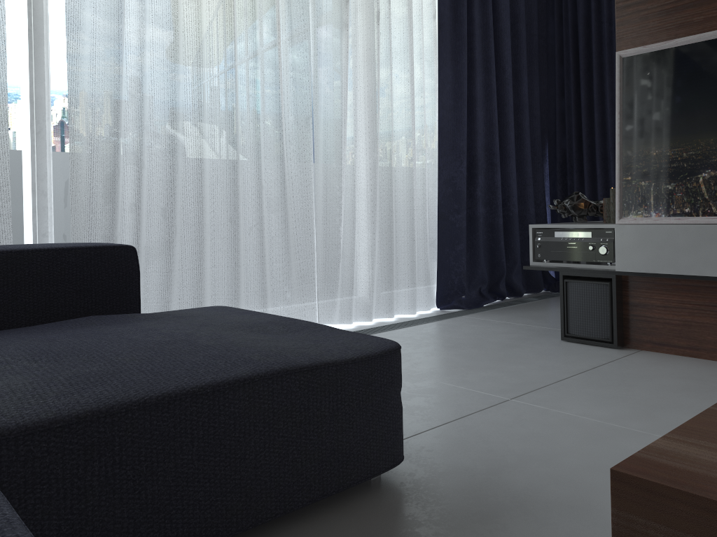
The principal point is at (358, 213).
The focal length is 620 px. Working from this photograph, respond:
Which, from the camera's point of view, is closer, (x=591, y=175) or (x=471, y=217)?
(x=471, y=217)

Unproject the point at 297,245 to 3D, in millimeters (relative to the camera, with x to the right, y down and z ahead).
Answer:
(-286, 150, 2921)

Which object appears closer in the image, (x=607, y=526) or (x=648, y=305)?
(x=607, y=526)

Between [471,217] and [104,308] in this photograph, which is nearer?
[104,308]

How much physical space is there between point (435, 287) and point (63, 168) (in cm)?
209

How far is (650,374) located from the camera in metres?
2.11

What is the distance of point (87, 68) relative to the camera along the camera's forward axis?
7.57 feet

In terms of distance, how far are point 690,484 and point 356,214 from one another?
272 cm

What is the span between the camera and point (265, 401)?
108 cm

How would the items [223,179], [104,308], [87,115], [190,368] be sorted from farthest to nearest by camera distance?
1. [223,179]
2. [87,115]
3. [104,308]
4. [190,368]

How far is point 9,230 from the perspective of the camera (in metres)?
2.15

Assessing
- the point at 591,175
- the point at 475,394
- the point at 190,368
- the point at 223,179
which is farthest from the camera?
the point at 591,175

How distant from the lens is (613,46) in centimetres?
400

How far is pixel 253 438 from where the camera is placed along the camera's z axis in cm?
106

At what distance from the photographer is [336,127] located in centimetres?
305

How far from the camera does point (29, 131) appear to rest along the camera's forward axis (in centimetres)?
228

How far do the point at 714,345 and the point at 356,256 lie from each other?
1.63 meters

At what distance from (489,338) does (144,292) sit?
4.90ft

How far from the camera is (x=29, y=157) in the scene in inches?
90.0

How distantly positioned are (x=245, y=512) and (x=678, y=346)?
1935 millimetres

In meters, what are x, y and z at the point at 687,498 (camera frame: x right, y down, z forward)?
(0.27, 0.23, 0.50)

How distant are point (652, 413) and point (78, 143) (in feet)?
6.82

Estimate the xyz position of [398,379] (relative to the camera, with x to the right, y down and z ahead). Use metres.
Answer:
(0.08, 0.35, 1.31)
